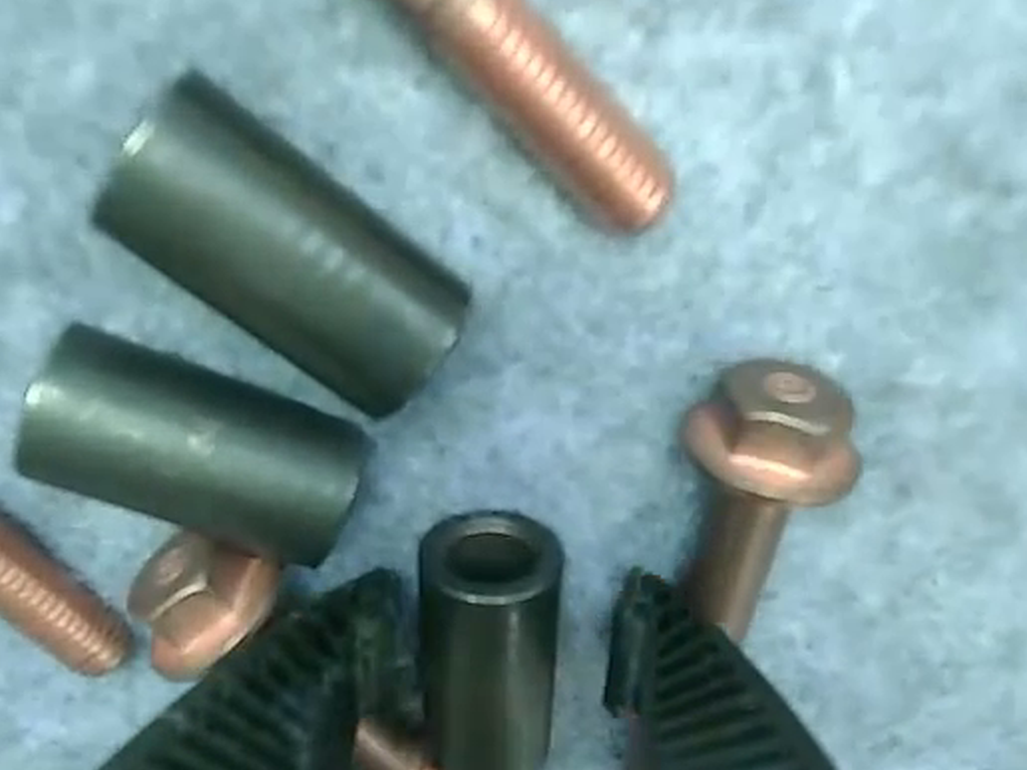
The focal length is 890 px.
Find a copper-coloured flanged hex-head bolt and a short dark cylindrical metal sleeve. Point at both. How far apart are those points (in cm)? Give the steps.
Copper-coloured flanged hex-head bolt: pixel (480, 22), depth ~ 7.9 cm
Short dark cylindrical metal sleeve: pixel (209, 193), depth ~ 7.9 cm
Difference across the image ~ 2.8 cm
Depth difference = 7.9 - 7.9 = 0.0 cm
Straight-line distance = sqrt(difference across the image**2 + depth difference**2) = sqrt(2.8**2 + 0.0**2) = 2.8 cm
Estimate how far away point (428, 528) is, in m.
0.115
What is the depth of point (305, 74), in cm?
8.8
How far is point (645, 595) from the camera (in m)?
0.114
